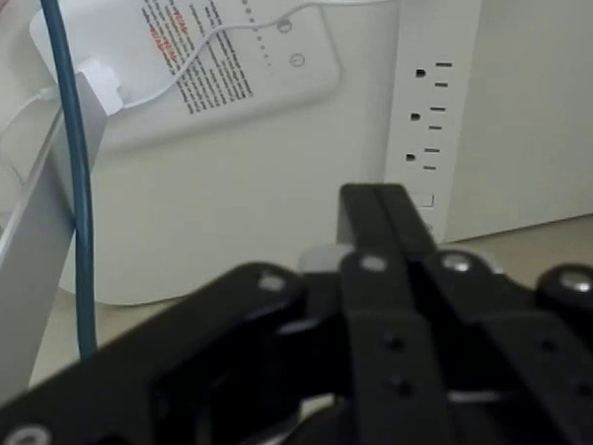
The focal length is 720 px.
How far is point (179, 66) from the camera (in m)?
0.465
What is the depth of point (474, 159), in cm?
48.2
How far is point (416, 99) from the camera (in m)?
0.430
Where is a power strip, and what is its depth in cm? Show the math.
Position in the image: (442, 13)
Edge pixels: (394, 76), (467, 83)
Span in the image = √((467 − 394)² + (83 − 76)²) = 73 px
Actual span ≈ 4.2 cm
Distance from the camera = focal length × actual span ÷ span in the image = 720 × 4.2 ÷ 73 = 41.4 cm
